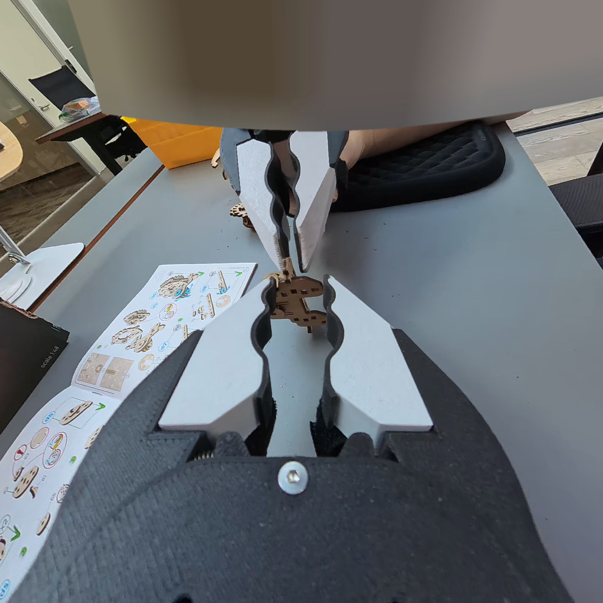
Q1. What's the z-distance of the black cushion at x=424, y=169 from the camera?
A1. 240 mm

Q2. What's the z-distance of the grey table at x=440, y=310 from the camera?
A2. 173 mm

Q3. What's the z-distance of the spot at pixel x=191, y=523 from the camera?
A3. 44 mm

